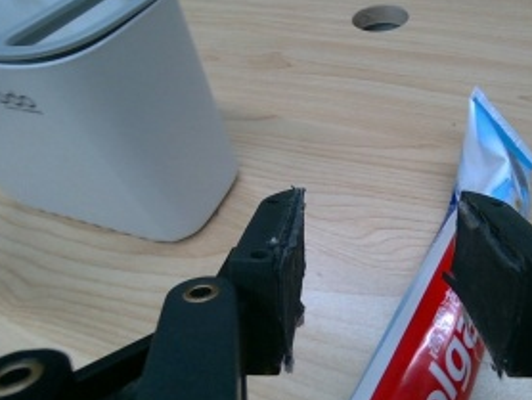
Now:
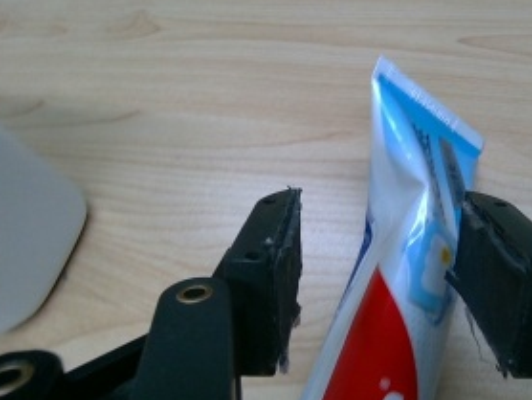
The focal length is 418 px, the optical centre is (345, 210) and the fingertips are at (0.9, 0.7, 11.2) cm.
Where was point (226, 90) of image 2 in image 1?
[343, 110]
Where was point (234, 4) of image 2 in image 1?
[349, 56]
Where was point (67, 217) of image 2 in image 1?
[224, 172]
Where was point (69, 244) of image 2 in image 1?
[222, 193]
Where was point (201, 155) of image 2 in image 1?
[323, 148]
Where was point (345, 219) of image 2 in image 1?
[432, 199]
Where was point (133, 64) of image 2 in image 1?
[270, 85]
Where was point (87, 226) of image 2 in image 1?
[235, 184]
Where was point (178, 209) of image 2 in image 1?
[304, 179]
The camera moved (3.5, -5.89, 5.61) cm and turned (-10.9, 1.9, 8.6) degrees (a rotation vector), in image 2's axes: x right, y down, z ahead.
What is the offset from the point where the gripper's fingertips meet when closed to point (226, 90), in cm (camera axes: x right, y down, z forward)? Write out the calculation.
Same point in image 1: (343, 110)
Lens distortion: small
With the camera's turn undone = (343, 110) rotated by (10.9, -1.9, -8.6) degrees = (306, 24)
Disparity in x = 306 - 226 = 80 px
Pixels from centre = 306 - 345 = -39 px
Depth = (focal length * move right - pixels from centre * move ahead) / disparity = (418 * 3.5 - (-39) * 5.61) / 80 = (1463 - (-218.79)) / 80 = 1681.79 / 80 = 21.0 cm
Right of the camera = (x - centre x) * depth / focal length = (226 - 345) * 21.0 / 418 = -6.0 cm
Down from the camera = (y - centre y) * depth / focal length = (90 - 210) * 21.0 / 418 = -6.0 cm
Offset = (right, down, depth) - fingertips = (-6.0, -6.0, 21.0) - (0.9, 0.7, 11.2) = (-6.9, -6.7, 9.8) cm
If I closed now, would that point be between the fingertips? no
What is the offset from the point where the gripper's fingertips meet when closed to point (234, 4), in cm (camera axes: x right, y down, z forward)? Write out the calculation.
Same point in image 1: (349, 56)
Lens distortion: small
With the camera's turn undone = (349, 56) rotated by (10.9, -1.9, -8.6) degrees = (303, -40)
Disparity in x = 303 - 234 = 69 px
Pixels from centre = 303 - 345 = -42 px
Depth = (focal length * move right - pixels from centre * move ahead) / disparity = (418 * 3.5 - (-42) * 5.61) / 69 = (1463 - (-235.62)) / 69 = 1698.62 / 69 = 24.6 cm
Right of the camera = (x - centre x) * depth / focal length = (234 - 345) * 24.6 / 418 = -6.5 cm
Down from the camera = (y - centre y) * depth / focal length = (4 - 210) * 24.6 / 418 = -12.1 cm
Offset = (right, down, depth) - fingertips = (-6.5, -12.1, 24.6) - (0.9, 0.7, 11.2) = (-7.4, -12.8, 13.4) cm
If I closed now, would that point be between the fingertips? no
